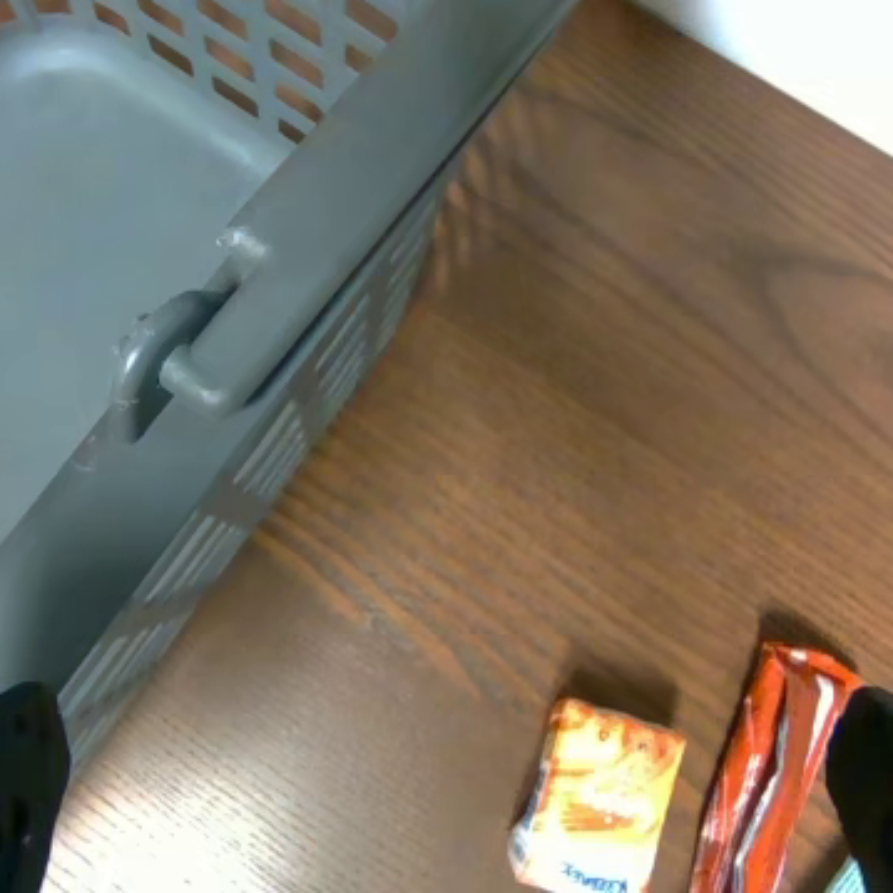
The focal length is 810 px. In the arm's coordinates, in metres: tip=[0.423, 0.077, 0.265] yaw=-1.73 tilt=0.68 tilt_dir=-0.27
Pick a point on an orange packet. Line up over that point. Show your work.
Orange packet: at (588, 832)
Going straight down, the gripper lands at: (384, 656)
Gap right in the picture ≈ 0.082 m
Gap up in the picture ≈ -0.068 m
Picture right, in the arm's axes = (cos(yaw), sin(yaw)) = (cos(-1.73), sin(-1.73)) = (-0.159, -0.987)
Picture up, in the arm's axes = (-sin(yaw), cos(yaw)) = (0.987, -0.159)
Move = gap right × picture right + gap up × picture up = 0.082 × (-0.159, -0.987) + (-0.068) × (0.987, -0.159) = (-0.080, -0.070) m
Goal = tip + move = (0.423, 0.077) + (-0.080, -0.070) = (0.343, 0.007) m
Distance to move = √((-0.080)² + (-0.070)²) = 0.106 m
Lined up to begin with (within 0.02 m)? 0.106 ≥ 0.02, so no
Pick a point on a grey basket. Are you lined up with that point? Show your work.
Grey basket: at (33, 222)
Going straight down, the gripper lands at: (384, 656)
Gap right in the picture ≈ -0.154 m
Gap up in the picture ≈ 0.178 m
Picture right, in the arm's axes = (cos(yaw), sin(yaw)) = (cos(-1.73), sin(-1.73)) = (-0.159, -0.987)
Picture up, in the arm's axes = (-sin(yaw), cos(yaw)) = (0.987, -0.159)
Move = gap right × picture right + gap up × picture up = -0.154 × (-0.159, -0.987) + 0.178 × (0.987, -0.159) = (0.200, 0.124) m
Goal = tip + move = (0.423, 0.077) + (0.200, 0.124) = (0.623, 0.201) m
Distance to move = √(0.200² + 0.124²) = 0.235 m
Lined up (within 0.02 m)? 0.235 ≥ 0.02, so no
